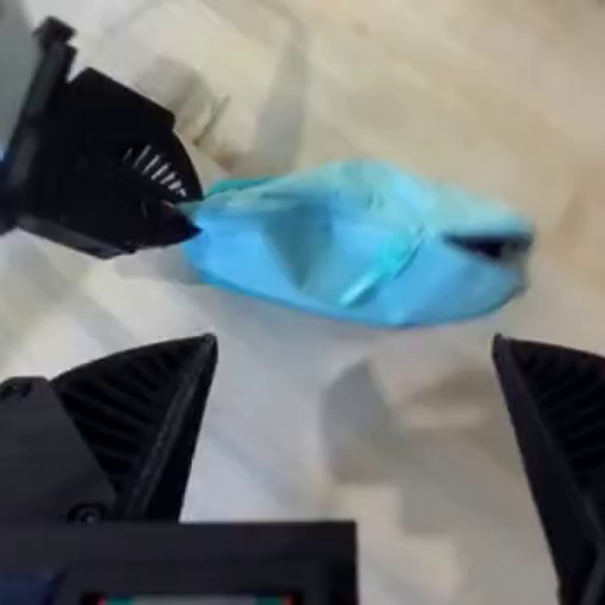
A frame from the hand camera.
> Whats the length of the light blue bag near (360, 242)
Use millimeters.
199 mm.
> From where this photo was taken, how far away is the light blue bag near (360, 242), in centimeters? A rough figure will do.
36 cm.
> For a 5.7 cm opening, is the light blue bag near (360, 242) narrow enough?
No.
